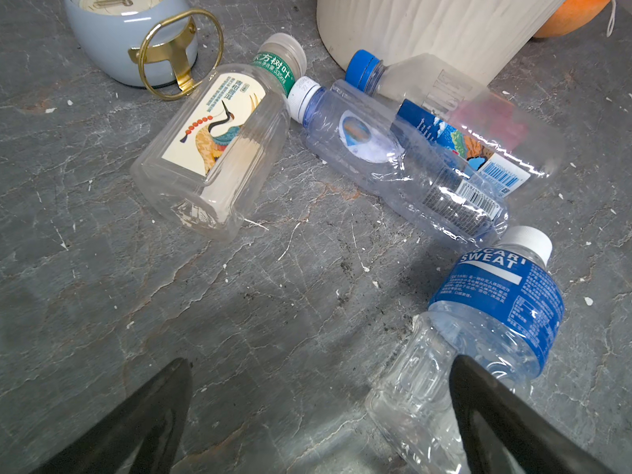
Would panning the wrist camera slightly right bring the crane-labelled bottle at (214, 143) nearer the image centre?
no
Pushing the crane-labelled bottle at (214, 143) over toward the blue-tinted bottle at (394, 160): left or right, camera view?
right
In a mirror-image copy of the picture, is the blue-tinted bottle at (394, 160) farther right than the blue-labelled bottle at (497, 312)?
yes
Gripper yanks the blue-capped bottle at (435, 86) sideways, camera view: which way does it go, left or right?
left
In a list sorted by increasing x-coordinate, would an object exactly at the image centre come after or before the blue-labelled bottle at (497, 312)?
before
Hit the blue-capped bottle at (435, 86) sideways toward the nearest side edge of the frame. Which way is that, right or left?
right
